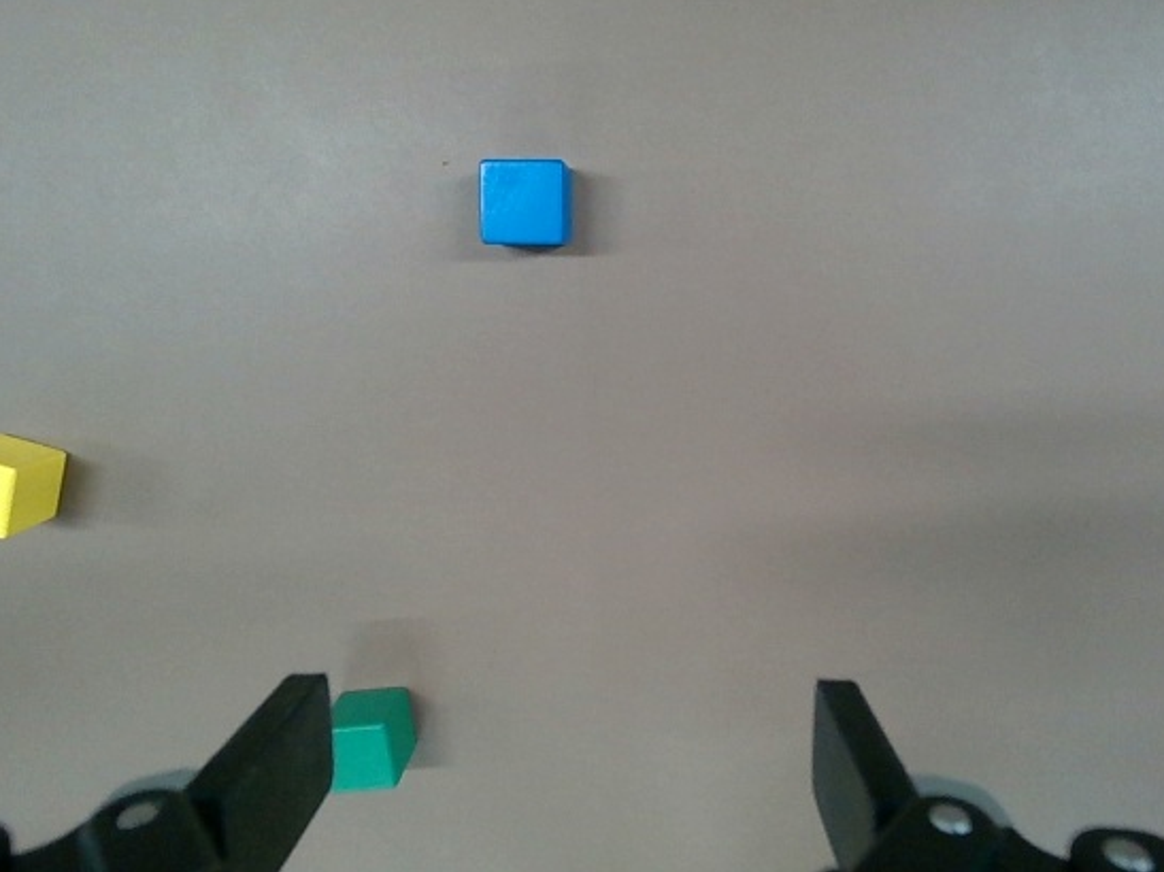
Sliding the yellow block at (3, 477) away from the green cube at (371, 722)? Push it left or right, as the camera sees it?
left
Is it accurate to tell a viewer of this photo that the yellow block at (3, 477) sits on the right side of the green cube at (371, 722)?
no
